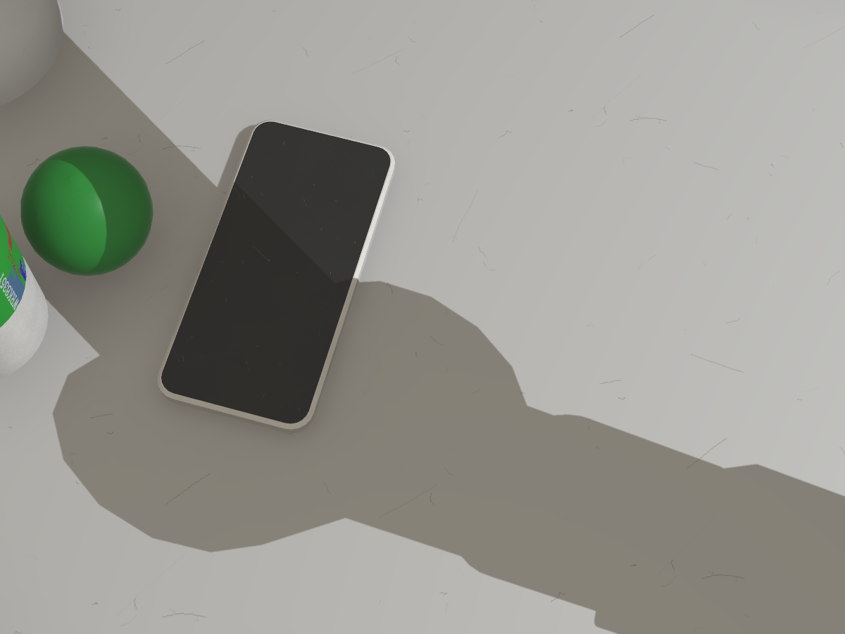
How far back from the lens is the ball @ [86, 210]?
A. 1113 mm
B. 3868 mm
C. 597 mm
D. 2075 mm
C
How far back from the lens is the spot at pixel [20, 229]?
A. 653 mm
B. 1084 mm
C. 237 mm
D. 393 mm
A
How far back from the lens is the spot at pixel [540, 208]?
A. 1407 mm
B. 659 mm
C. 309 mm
B
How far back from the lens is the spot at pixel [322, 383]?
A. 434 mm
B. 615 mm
B
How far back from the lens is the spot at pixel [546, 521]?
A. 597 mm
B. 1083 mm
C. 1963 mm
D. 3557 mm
A
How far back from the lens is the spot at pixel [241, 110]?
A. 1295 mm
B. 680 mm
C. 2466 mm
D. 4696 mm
B
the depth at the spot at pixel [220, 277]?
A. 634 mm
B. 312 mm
A
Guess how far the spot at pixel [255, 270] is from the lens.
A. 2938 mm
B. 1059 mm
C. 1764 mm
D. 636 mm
D
